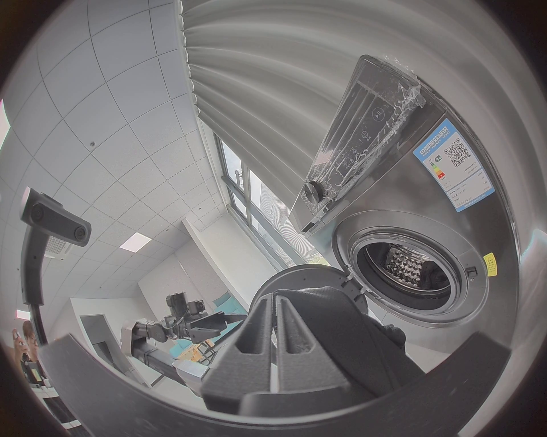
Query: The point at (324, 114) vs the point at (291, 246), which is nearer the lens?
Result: point at (324, 114)
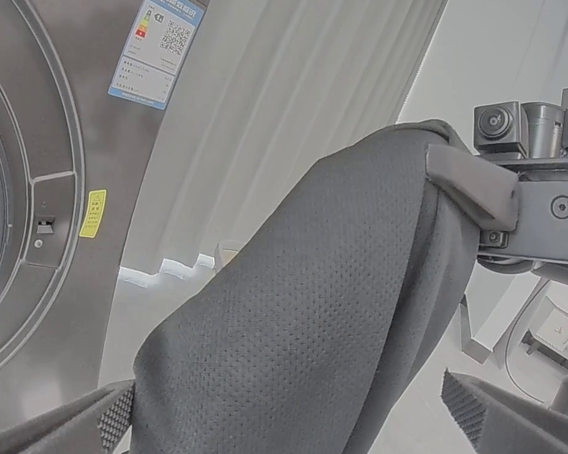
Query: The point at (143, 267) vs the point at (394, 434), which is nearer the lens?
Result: point at (394, 434)
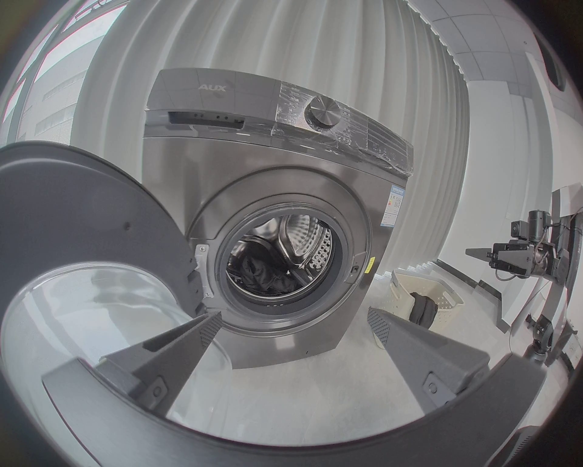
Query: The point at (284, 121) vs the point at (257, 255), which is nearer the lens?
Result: point at (284, 121)
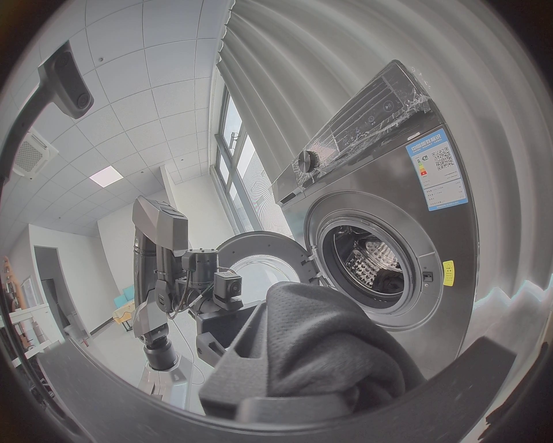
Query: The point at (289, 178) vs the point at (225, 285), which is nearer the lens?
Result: point at (225, 285)
